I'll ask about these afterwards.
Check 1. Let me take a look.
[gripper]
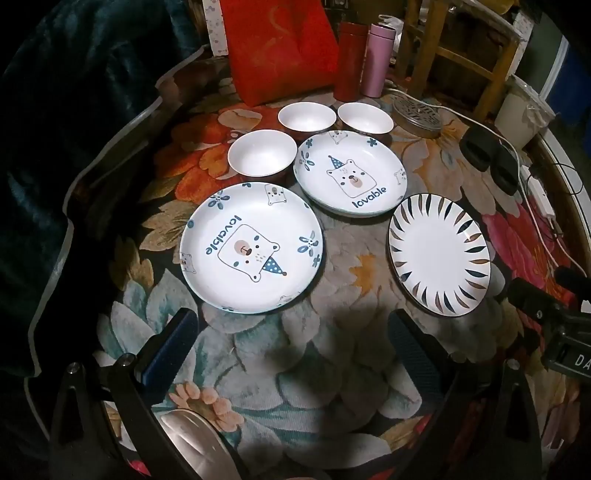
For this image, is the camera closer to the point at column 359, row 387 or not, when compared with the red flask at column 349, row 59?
Yes
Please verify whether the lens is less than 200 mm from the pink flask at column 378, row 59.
No
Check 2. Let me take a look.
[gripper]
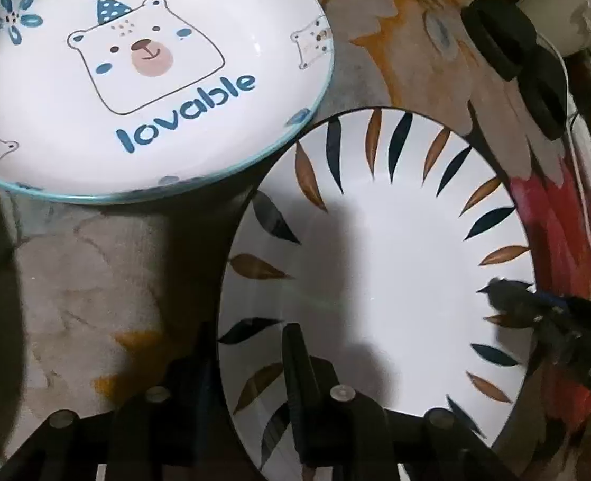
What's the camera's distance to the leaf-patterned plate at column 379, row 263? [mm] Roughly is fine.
158 mm
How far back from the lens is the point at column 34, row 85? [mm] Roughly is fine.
103 mm
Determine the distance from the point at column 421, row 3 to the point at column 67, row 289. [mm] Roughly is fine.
383 mm
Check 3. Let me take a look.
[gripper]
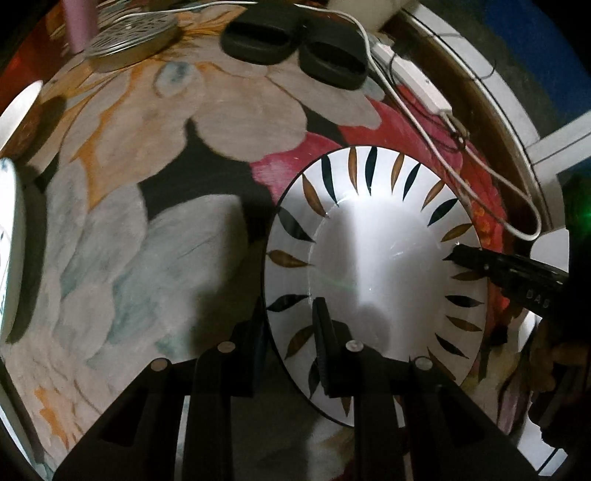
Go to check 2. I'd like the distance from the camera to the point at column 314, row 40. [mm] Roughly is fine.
137 mm
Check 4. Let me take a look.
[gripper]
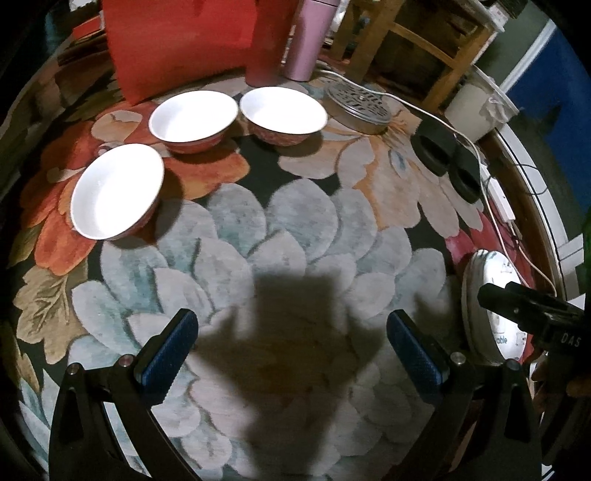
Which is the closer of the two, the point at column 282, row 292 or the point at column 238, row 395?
The point at column 238, row 395
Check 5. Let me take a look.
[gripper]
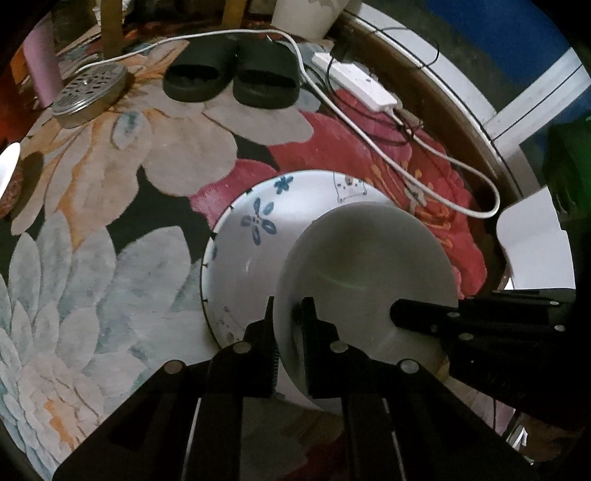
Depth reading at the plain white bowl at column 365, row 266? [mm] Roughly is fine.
134 mm
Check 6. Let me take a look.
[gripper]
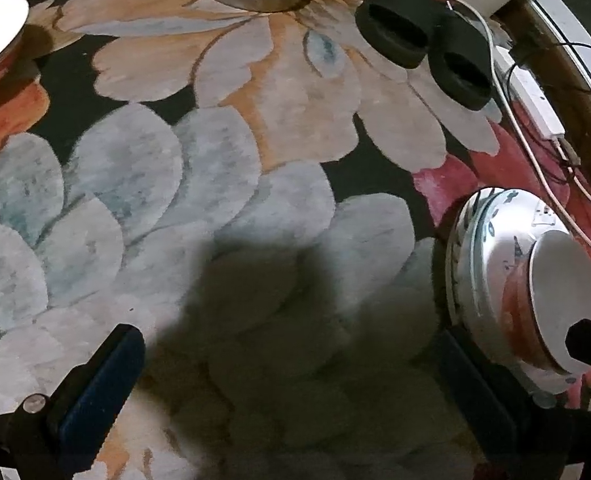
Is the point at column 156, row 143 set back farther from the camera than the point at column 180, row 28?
No
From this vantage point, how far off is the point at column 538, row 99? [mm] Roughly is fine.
451 mm
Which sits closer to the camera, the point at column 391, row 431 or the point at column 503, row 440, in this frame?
The point at column 503, row 440
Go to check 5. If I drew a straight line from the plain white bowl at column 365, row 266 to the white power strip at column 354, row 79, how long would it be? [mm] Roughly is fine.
386 mm
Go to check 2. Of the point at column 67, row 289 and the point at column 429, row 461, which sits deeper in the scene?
The point at column 67, row 289
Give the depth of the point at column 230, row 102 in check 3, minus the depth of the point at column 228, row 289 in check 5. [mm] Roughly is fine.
31 mm
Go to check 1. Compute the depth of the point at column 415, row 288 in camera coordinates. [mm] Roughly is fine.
280 mm
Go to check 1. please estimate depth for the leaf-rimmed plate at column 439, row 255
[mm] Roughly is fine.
307 mm
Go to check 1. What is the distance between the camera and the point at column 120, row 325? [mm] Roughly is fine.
258 mm
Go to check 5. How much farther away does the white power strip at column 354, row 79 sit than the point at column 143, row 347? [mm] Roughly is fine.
186 mm
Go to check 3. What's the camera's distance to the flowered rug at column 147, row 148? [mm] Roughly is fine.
146 mm
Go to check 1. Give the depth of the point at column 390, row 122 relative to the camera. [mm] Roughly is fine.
377 mm
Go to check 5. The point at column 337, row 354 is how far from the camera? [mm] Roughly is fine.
73 mm
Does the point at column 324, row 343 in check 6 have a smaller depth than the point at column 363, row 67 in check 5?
Yes
